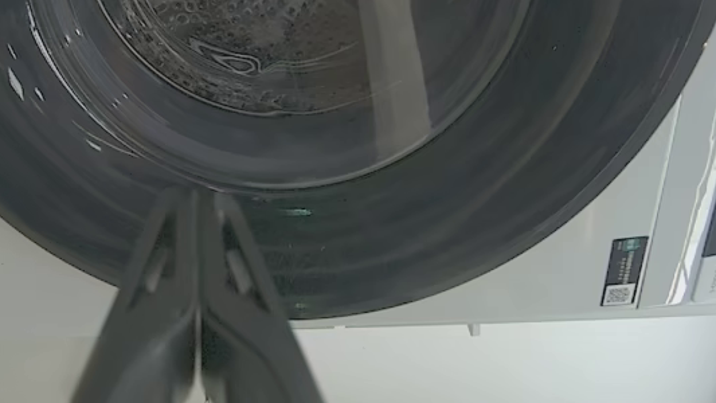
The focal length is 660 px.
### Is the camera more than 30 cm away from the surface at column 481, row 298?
yes

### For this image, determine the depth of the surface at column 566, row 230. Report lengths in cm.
I'd estimate 42.2 cm.

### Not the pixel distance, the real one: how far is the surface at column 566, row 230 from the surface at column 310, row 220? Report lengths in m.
It's about 0.146 m.

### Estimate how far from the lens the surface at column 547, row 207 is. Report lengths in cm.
The depth is 38.9 cm.

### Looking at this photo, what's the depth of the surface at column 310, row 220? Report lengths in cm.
Estimated at 40.2 cm.

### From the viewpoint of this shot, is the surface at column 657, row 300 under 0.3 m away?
no

